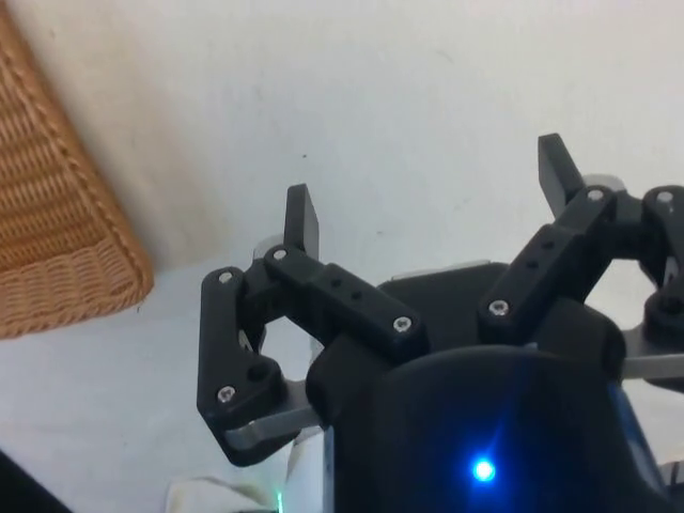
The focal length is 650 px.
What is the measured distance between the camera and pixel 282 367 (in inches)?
25.80

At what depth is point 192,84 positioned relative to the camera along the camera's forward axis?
1.487ft

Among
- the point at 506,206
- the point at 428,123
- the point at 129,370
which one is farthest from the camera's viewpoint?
the point at 129,370

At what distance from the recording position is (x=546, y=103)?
0.49m

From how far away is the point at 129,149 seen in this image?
0.48 metres

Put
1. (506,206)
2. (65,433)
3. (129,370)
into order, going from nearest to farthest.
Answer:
(506,206) → (129,370) → (65,433)

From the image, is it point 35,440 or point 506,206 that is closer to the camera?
point 506,206

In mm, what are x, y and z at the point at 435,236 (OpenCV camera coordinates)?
(80, -27, 564)

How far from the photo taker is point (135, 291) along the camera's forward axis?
1.597ft

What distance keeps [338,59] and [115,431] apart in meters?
0.47

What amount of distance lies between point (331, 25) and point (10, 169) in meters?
0.25

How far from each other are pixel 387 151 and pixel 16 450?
524 mm

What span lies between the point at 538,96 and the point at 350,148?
0.473 feet

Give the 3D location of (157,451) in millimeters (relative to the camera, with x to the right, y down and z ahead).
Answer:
(-209, 206, 733)

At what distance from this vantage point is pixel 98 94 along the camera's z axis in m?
0.45

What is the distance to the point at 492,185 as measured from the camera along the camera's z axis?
0.53 meters

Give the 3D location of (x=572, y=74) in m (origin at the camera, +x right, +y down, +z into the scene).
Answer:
(0.166, -0.141, 0.476)

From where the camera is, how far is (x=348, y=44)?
1.458 ft

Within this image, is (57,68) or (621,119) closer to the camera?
(57,68)

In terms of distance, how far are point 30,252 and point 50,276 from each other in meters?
0.02

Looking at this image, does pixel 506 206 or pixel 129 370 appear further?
pixel 129 370

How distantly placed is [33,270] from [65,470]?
0.32 metres

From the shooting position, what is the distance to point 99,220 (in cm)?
44.0
